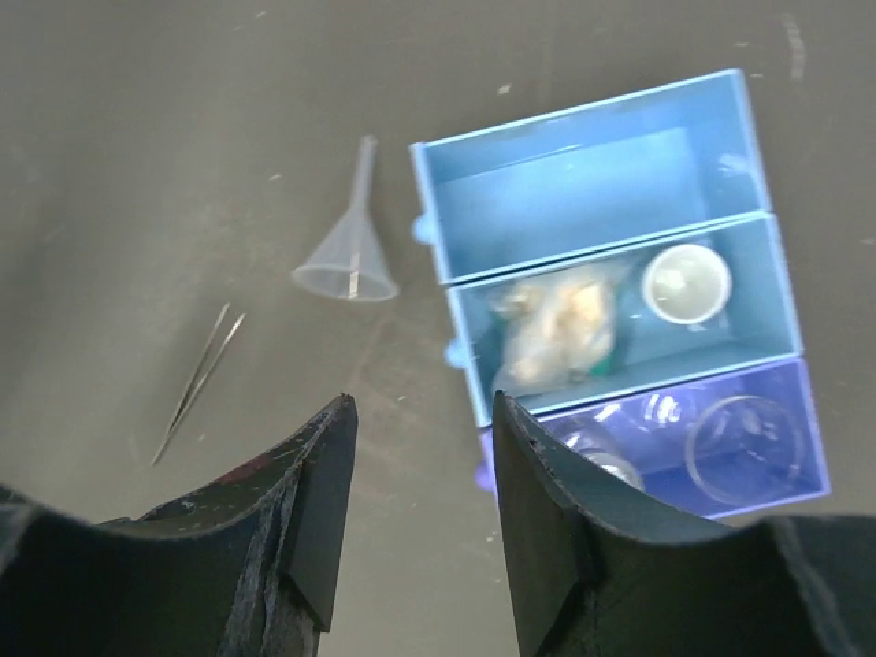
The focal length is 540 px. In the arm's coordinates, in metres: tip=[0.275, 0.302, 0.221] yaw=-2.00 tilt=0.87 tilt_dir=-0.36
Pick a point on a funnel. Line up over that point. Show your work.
Funnel: pixel (345, 267)
Spot straight below the gripper: (450, 366)
Error right in the image ≈ -0.072 m
Error up in the image ≈ 0.063 m
Image right, in the arm's axes = (cos(yaw), sin(yaw)) = (cos(-2.00), sin(-2.00)) = (-0.416, -0.909)
Image up, in the arm's axes = (-sin(yaw), cos(yaw)) = (0.909, -0.416)
Move = error right * image right + error up * image up = -0.072 * (-0.416, -0.909) + 0.063 * (0.909, -0.416) = (0.087, 0.039) m
Target = tip + move = (0.275, 0.302) + (0.087, 0.039) = (0.362, 0.341) m
Length of the move = sqrt(0.087^2 + 0.039^2) = 0.095 m
Lined up to begin with (within 0.02 m)? 0.095 >= 0.02, so no
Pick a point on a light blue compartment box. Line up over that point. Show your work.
Light blue compartment box: pixel (654, 163)
Spot straight below the gripper: (450, 366)
Error right in the image ≈ 0.127 m
Error up in the image ≈ 0.129 m
Image right, in the arm's axes = (cos(yaw), sin(yaw)) = (cos(-2.00), sin(-2.00)) = (-0.416, -0.909)
Image up, in the arm's axes = (-sin(yaw), cos(yaw)) = (0.909, -0.416)
Move = error right * image right + error up * image up = 0.127 * (-0.416, -0.909) + 0.129 * (0.909, -0.416) = (0.064, -0.169) m
Target = tip + move = (0.275, 0.302) + (0.064, -0.169) = (0.339, 0.133) m
Length of the move = sqrt(0.064^2 + (-0.169)^2) = 0.181 m
Lined up to begin with (within 0.02 m)? 0.181 >= 0.02, so no
